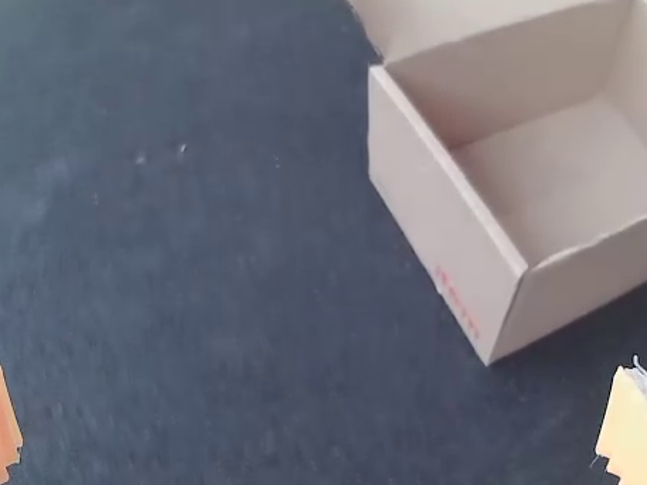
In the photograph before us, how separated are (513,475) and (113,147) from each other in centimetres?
29.0

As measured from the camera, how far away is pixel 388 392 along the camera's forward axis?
14.32 inches

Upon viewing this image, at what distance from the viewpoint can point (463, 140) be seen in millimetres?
432

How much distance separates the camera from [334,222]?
1.363ft

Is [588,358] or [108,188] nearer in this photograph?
[588,358]

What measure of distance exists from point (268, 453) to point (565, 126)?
0.842 ft

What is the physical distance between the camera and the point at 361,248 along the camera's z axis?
1.336 feet

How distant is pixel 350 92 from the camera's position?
0.465 meters

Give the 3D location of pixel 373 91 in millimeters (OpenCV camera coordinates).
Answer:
(23, -71, 362)

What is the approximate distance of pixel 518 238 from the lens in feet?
1.325

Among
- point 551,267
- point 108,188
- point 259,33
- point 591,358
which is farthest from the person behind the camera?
point 259,33

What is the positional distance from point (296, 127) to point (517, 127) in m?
0.130

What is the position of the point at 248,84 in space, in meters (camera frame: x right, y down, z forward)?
(-0.046, -0.098, 0.472)

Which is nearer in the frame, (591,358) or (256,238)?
(591,358)

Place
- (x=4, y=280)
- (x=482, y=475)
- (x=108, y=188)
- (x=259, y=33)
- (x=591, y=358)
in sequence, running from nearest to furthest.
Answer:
(x=482, y=475), (x=591, y=358), (x=4, y=280), (x=108, y=188), (x=259, y=33)

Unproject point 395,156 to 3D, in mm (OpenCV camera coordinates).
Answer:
(35, -41, 372)

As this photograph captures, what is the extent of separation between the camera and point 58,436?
1.161 ft

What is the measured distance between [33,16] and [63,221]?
0.199 meters

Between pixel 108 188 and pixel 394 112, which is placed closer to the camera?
pixel 394 112

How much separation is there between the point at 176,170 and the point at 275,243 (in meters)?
0.077

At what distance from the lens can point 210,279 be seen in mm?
399

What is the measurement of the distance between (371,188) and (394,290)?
6.4 cm

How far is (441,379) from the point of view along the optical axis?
1.202 feet
